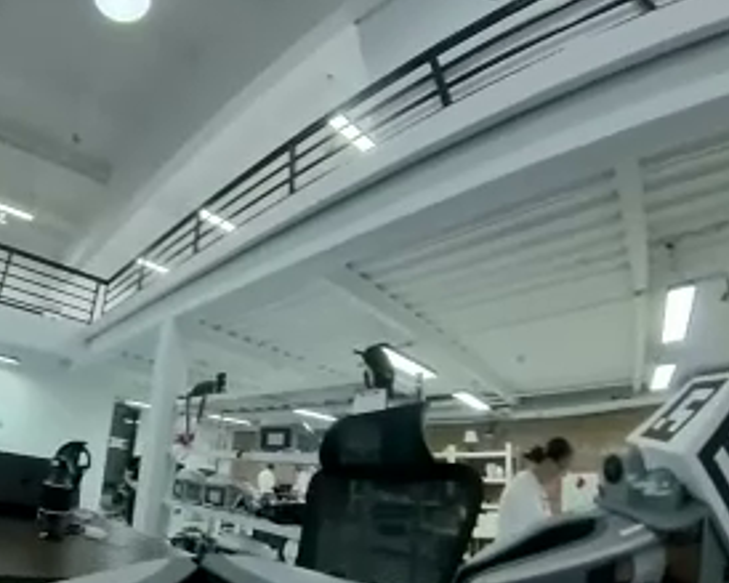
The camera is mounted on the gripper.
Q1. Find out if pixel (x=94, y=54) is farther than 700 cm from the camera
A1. no

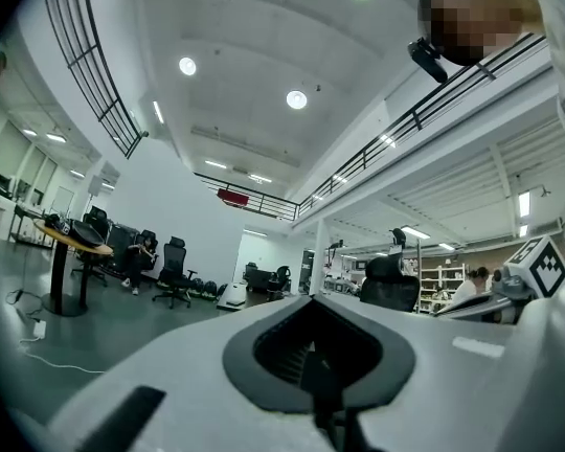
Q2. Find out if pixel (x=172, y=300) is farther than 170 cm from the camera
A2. yes

